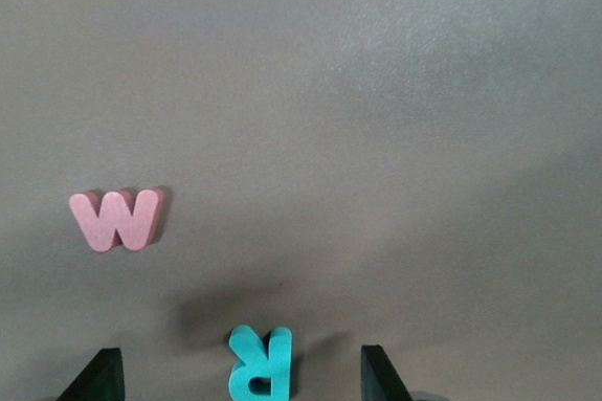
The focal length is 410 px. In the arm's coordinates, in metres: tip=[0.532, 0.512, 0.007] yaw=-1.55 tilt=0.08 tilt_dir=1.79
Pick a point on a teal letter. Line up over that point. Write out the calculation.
Teal letter: pixel (259, 385)
Where the gripper would land: (242, 351)
Error right in the image ≈ 0.007 m
Error up in the image ≈ -0.018 m
Image right, in the arm's axes = (cos(yaw), sin(yaw)) = (cos(-1.55), sin(-1.55)) = (0.021, -1.000)
Image up, in the arm's axes = (-sin(yaw), cos(yaw)) = (1.000, 0.021)
Move = error right × image right + error up × image up = 0.007 × (0.021, -1.000) + (-0.018) × (1.000, 0.021) = (-0.018, -0.007) m
Target = tip + move = (0.532, 0.512) + (-0.018, -0.007) = (0.514, 0.505) m
Length of the move = √((-0.018)² + (-0.007)²) = 0.019 m
Lined up to begin with (within 0.02 m)? 0.019 < 0.02, so yes
